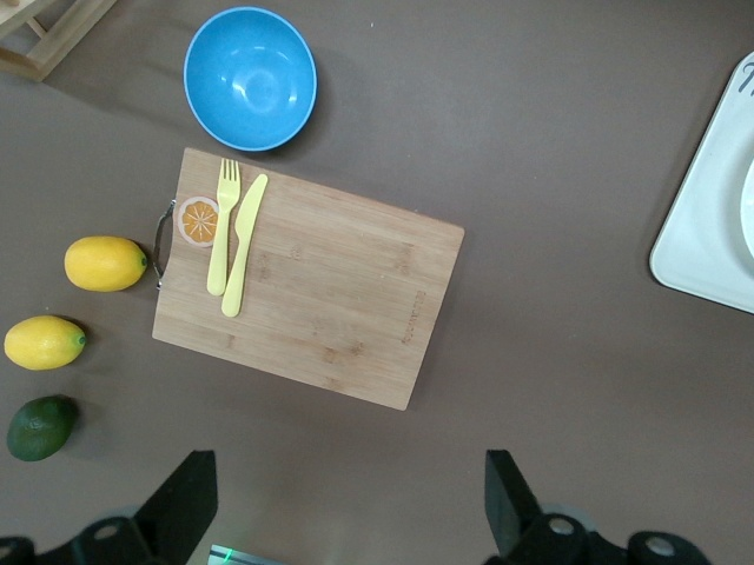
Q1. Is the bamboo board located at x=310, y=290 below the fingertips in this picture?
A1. nope

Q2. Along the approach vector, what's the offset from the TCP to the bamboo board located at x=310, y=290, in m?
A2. 0.385 m

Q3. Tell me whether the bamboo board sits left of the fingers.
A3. yep

